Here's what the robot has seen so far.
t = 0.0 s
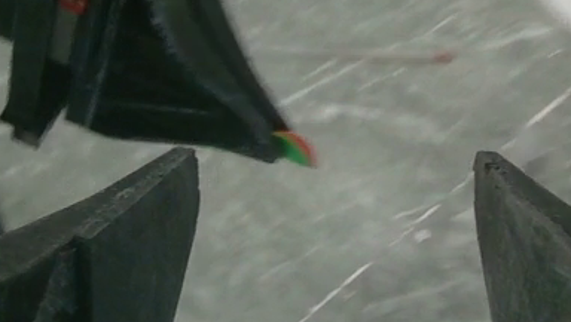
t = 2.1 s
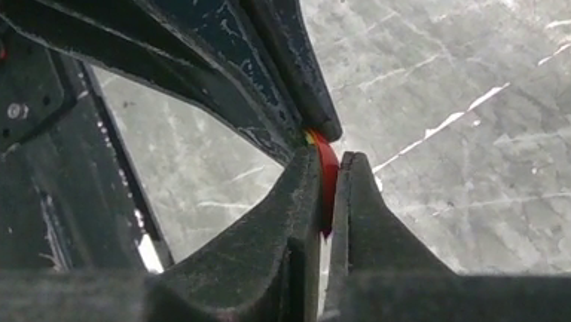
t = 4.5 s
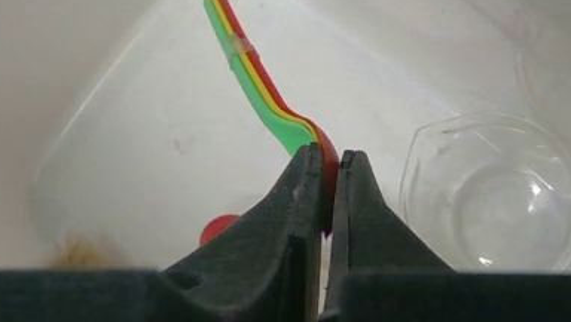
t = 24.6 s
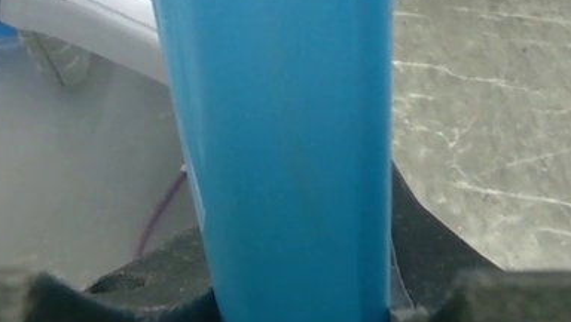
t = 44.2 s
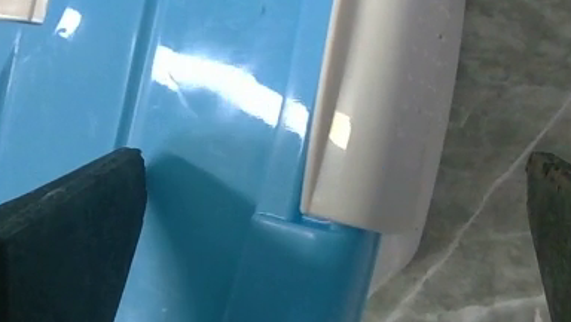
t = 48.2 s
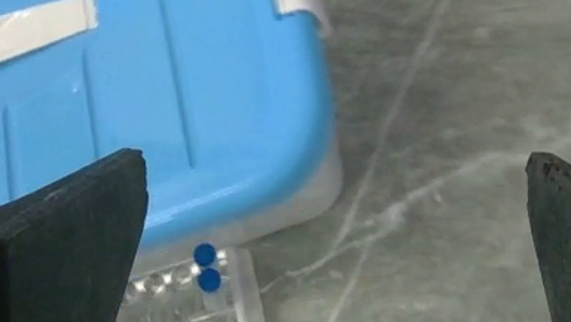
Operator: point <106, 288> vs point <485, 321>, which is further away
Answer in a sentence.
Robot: My answer is point <485, 321>.
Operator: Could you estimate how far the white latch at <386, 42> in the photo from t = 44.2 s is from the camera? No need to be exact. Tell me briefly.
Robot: About 130 mm.
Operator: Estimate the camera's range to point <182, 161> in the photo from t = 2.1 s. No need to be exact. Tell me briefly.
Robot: 399 mm.
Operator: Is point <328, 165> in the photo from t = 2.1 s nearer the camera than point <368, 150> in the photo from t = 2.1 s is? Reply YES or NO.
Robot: YES
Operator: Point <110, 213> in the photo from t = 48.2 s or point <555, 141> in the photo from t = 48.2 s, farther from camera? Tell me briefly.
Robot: Looks like point <555, 141> in the photo from t = 48.2 s.
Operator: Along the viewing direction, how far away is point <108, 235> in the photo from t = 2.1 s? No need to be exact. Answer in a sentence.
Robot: Its depth is about 418 mm.
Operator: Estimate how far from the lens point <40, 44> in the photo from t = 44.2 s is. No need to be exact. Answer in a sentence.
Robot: The camera is 175 mm from point <40, 44> in the photo from t = 44.2 s.
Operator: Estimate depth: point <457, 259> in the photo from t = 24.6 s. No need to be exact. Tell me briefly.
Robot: Roughly 84 mm from the viewpoint.
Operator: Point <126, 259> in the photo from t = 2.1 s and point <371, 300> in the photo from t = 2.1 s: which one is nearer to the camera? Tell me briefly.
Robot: point <371, 300> in the photo from t = 2.1 s
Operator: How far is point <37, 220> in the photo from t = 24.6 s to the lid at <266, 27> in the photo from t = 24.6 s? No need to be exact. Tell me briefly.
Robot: Looks like 734 mm.
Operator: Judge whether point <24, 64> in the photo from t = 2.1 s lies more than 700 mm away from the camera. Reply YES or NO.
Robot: NO
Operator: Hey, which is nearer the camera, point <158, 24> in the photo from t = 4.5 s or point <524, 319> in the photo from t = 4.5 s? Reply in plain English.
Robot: Point <524, 319> in the photo from t = 4.5 s, by the look of it.
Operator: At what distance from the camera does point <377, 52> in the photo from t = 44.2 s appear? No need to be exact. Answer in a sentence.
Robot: It's 130 mm away.
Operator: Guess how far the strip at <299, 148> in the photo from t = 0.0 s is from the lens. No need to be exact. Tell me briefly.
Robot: 273 mm, roughly.
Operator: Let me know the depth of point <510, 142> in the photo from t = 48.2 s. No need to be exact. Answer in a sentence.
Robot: I'd estimate 423 mm.
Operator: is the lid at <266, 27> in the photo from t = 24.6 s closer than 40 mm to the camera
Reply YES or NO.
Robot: NO
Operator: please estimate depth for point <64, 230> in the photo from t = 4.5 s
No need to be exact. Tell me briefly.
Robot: 350 mm, roughly.
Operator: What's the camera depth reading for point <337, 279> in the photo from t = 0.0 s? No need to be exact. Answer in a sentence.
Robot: I'd estimate 439 mm.
